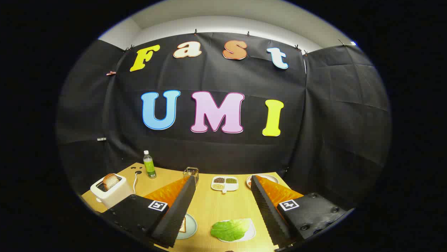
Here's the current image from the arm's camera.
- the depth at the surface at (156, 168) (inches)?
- 29.9 inches
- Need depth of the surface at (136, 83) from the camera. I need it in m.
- 0.733 meters
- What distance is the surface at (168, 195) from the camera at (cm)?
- 8.4 centimeters
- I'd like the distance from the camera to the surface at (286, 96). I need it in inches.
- 32.8 inches
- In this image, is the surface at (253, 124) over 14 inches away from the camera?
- yep
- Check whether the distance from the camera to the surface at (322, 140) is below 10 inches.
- nope
